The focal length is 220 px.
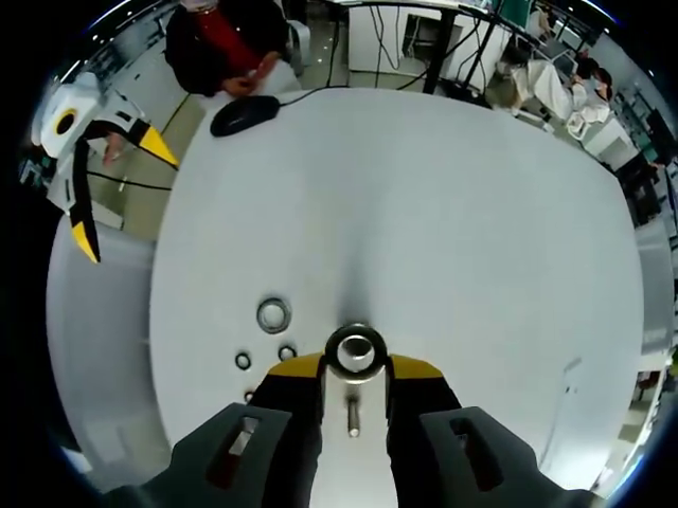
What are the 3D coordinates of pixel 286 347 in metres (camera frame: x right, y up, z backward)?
(-0.057, -0.083, -0.194)

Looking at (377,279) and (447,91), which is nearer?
(377,279)

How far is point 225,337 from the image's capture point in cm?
19.6

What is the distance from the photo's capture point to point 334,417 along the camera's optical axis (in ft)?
0.58

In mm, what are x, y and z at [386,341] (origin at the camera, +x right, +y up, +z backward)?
(35, -76, -195)

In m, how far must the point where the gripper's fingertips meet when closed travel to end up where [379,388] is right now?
0.09

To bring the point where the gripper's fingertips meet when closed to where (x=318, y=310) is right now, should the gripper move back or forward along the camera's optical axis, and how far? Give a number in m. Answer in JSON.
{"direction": "forward", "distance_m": 0.077}

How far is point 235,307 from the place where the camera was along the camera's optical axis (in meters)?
0.20

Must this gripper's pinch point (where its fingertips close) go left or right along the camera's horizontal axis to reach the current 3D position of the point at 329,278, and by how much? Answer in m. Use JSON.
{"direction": "left", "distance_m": 0.021}

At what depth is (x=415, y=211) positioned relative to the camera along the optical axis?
22.6cm

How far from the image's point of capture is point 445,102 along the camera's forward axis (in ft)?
0.90

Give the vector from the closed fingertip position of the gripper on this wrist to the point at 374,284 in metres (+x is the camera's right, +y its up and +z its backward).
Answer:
(0.021, 0.038, -0.083)

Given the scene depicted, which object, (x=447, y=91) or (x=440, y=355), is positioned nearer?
(x=440, y=355)

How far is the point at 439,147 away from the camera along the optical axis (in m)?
0.25

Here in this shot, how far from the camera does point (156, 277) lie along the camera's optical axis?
211mm

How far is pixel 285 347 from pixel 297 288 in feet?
0.19

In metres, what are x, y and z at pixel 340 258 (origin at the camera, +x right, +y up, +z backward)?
(-0.007, 0.000, -0.214)

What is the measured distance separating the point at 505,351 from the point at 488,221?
0.15 m

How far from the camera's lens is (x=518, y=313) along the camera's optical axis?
198 millimetres

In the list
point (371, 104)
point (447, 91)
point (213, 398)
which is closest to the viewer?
point (213, 398)

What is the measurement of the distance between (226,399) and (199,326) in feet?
0.28

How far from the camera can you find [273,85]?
2.181 feet

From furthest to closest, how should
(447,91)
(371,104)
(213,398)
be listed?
(447,91), (371,104), (213,398)

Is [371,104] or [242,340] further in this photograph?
[371,104]

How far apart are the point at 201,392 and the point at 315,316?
0.542ft

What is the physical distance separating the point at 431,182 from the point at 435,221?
49mm

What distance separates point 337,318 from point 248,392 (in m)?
0.12
